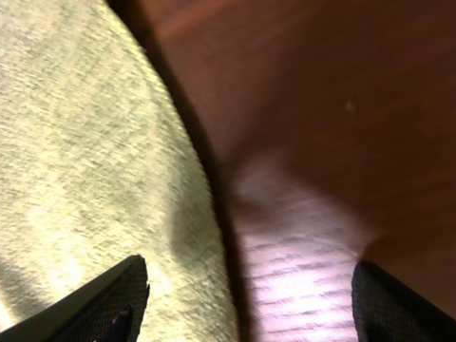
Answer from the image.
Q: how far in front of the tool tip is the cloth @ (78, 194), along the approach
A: The axial distance from the jaws to the cloth @ (78, 194) is 1.7 in.
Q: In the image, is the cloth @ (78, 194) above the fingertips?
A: Yes.
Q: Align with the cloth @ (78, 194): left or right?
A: The side of the gripper that the cloth @ (78, 194) is on is the left.
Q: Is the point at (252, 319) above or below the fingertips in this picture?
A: The point at (252, 319) appears below the fingertips in the picture.
